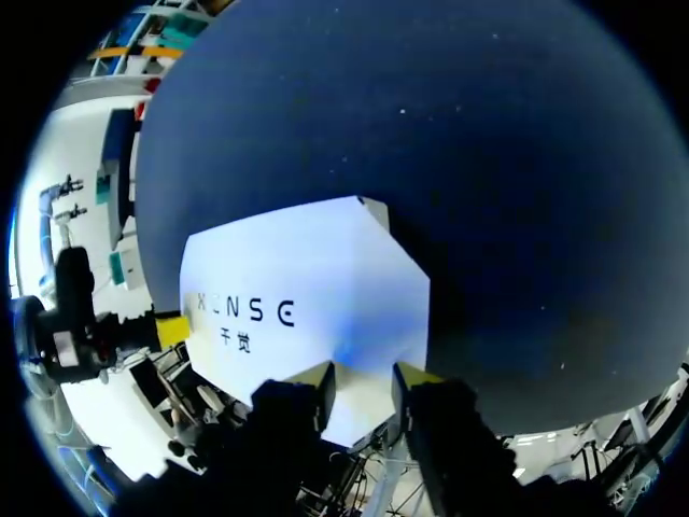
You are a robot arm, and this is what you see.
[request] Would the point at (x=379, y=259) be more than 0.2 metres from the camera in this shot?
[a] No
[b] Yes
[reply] a
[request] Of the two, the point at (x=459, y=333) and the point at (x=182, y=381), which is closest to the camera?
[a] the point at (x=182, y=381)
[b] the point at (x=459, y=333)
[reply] b
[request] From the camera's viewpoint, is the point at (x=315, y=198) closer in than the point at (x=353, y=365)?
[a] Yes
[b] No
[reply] b
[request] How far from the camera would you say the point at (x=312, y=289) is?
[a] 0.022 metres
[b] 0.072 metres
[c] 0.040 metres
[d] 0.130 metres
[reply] d
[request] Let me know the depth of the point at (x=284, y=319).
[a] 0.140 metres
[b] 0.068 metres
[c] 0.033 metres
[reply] a
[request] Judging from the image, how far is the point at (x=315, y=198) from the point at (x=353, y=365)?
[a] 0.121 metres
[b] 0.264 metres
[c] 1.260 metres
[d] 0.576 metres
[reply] a
